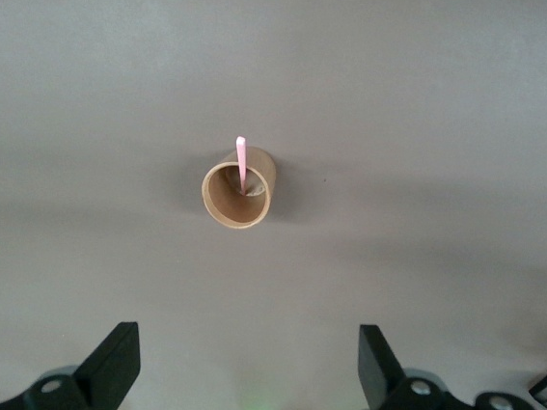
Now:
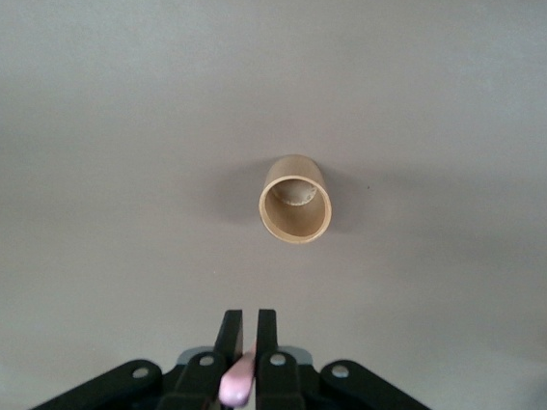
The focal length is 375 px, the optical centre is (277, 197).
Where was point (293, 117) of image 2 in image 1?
[250, 110]
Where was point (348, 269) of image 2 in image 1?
[306, 260]
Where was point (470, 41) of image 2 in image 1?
[418, 38]
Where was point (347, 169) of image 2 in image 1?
[303, 161]
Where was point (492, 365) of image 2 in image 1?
[452, 360]
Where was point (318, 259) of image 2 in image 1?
[277, 250]
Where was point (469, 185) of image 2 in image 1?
[422, 179]
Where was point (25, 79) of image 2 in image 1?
out of view
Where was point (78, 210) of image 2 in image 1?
[48, 198]
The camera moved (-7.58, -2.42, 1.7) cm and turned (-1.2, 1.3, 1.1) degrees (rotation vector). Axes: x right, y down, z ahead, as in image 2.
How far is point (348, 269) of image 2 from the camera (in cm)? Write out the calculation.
In image 1: (306, 260)
Lens distortion: small
Corrected for the turn = (306, 260) rotated by (1.2, -1.3, -1.1) degrees = (298, 251)
Parallax in x = 298 - 348 = -50 px
Pixels from centre = 298 - 277 = 21 px
Depth = (focal length * move right - pixels from centre * move ahead) / parallax = (375 * (-7.58) - 21 * 1.7) / (-50) = (-2842.5 - 35.7) / (-50) = -2878.2 / (-50) = 57.6 cm
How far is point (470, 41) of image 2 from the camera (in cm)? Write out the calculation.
In image 1: (418, 38)
Lens distortion: small
Corrected for the turn = (418, 38) rotated by (1.2, -1.3, -1.1) degrees = (406, 27)
Parallax in x = 406 - 470 = -64 px
Pixels from centre = 406 - 277 = 129 px
Depth = (focal length * move right - pixels from centre * move ahead) / parallax = (375 * (-7.58) - 129 * 1.7) / (-64) = (-2842.5 - 219.3) / (-64) = -3061.8 / (-64) = 47.8 cm
